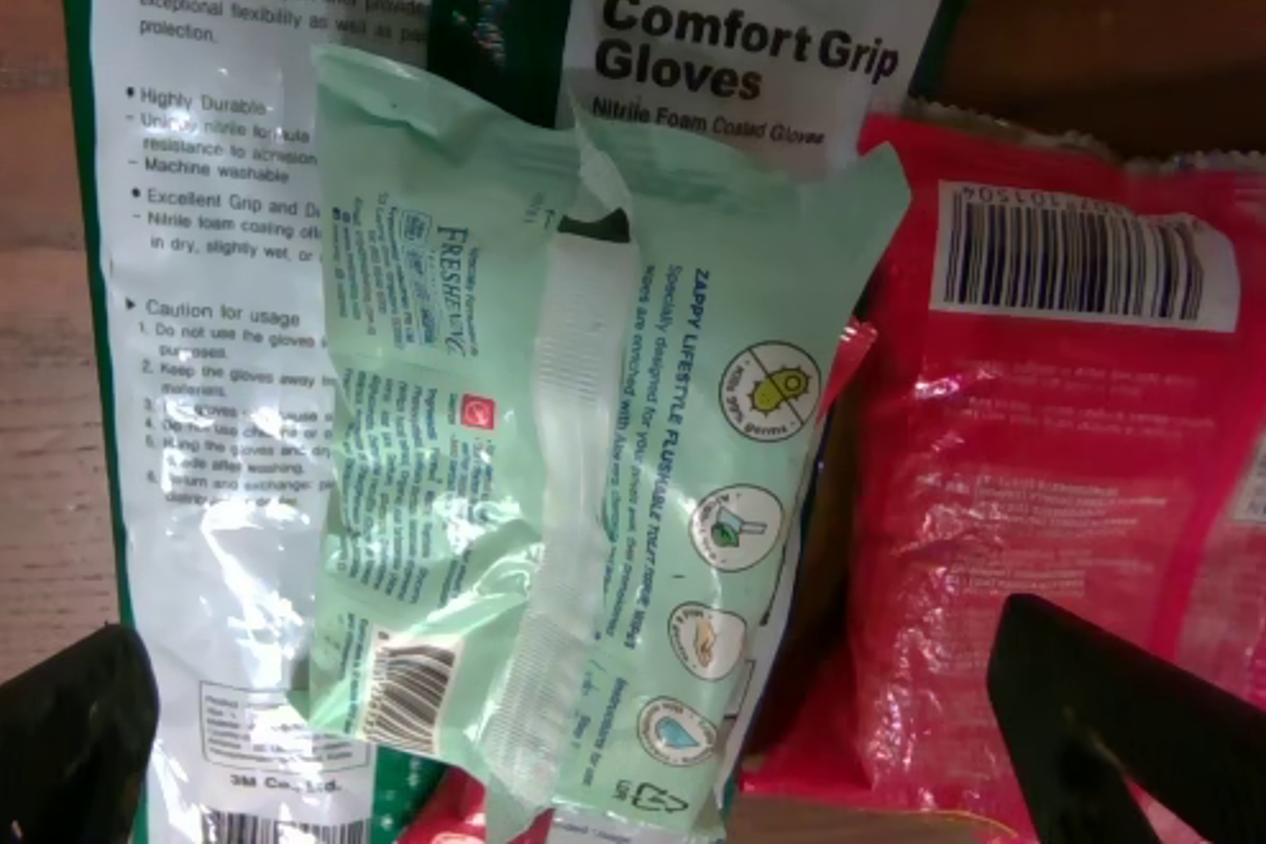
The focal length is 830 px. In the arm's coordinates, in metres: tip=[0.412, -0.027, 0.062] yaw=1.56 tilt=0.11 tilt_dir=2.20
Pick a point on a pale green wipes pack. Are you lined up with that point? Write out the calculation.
Pale green wipes pack: at (586, 369)
Going straight down, the gripper lands at: (534, 538)
Gap right in the picture ≈ 0.007 m
Gap up in the picture ≈ 0.028 m
Picture right, in the arm's axes = (cos(yaw), sin(yaw)) = (cos(1.56), sin(1.56)) = (0.011, 1.000)
Picture up, in the arm's axes = (-sin(yaw), cos(yaw)) = (-1.000, 0.011)
Move = gap right × picture right + gap up × picture up = 0.007 × (0.011, 1.000) + 0.028 × (-1.000, 0.011) = (-0.028, 0.007) m
Target = tip + move = (0.412, -0.027) + (-0.028, 0.007) = (0.384, -0.020) m
Distance to move = √((-0.028)² + 0.007²) = 0.029 m
Lined up (within 0.02 m)? 0.029 ≥ 0.02, so no
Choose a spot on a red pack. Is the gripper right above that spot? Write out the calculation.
Red pack: at (1118, 425)
Going straight down, the gripper lands at: (534, 538)
Gap right in the picture ≈ 0.091 m
Gap up in the picture ≈ 0.014 m
Picture right, in the arm's axes = (cos(yaw), sin(yaw)) = (cos(1.56), sin(1.56)) = (0.011, 1.000)
Picture up, in the arm's axes = (-sin(yaw), cos(yaw)) = (-1.000, 0.011)
Move = gap right × picture right + gap up × picture up = 0.091 × (0.011, 1.000) + 0.014 × (-1.000, 0.011) = (-0.013, 0.091) m
Target = tip + move = (0.412, -0.027) + (-0.013, 0.091) = (0.399, 0.064) m
Distance to move = √((-0.013)² + 0.091²) = 0.092 m
Lined up (within 0.02 m)? 0.092 ≥ 0.02, so no
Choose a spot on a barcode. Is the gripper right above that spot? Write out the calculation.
Barcode: at (1057, 257)
Going straight down, the gripper lands at: (534, 538)
Gap right in the picture ≈ 0.082 m
Gap up in the picture ≈ 0.039 m
Picture right, in the arm's axes = (cos(yaw), sin(yaw)) = (cos(1.56), sin(1.56)) = (0.011, 1.000)
Picture up, in the arm's axes = (-sin(yaw), cos(yaw)) = (-1.000, 0.011)
Move = gap right × picture right + gap up × picture up = 0.082 × (0.011, 1.000) + 0.039 × (-1.000, 0.011) = (-0.038, 0.082) m
Target = tip + move = (0.412, -0.027) + (-0.038, 0.082) = (0.374, 0.055) m
Distance to move = √((-0.038)² + 0.082²) = 0.090 m
Lined up (within 0.02 m)? 0.090 ≥ 0.02, so no
